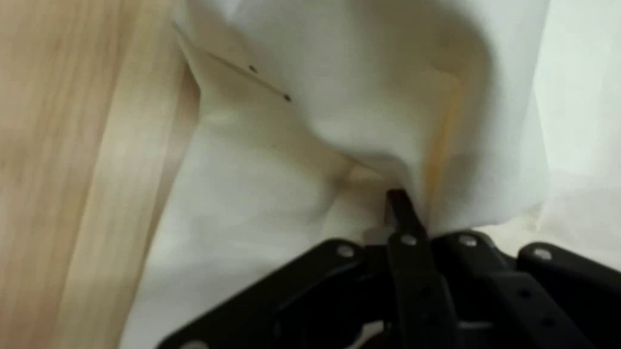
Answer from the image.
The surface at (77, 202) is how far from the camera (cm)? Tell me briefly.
The surface at (77, 202) lies at roughly 18.9 cm from the camera.
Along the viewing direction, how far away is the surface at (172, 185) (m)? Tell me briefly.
The distance from the camera to the surface at (172, 185) is 0.196 m.
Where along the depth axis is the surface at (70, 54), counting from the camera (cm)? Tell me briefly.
Relative to the camera, the surface at (70, 54) sits at a depth of 19.6 cm.
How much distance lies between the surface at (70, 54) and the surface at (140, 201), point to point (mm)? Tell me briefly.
Measured in 3D, the distance from the surface at (70, 54) to the surface at (140, 201) is 71 mm.
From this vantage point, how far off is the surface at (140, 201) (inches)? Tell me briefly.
From the lens, the surface at (140, 201) is about 7.6 in away.
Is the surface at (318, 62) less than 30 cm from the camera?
Yes
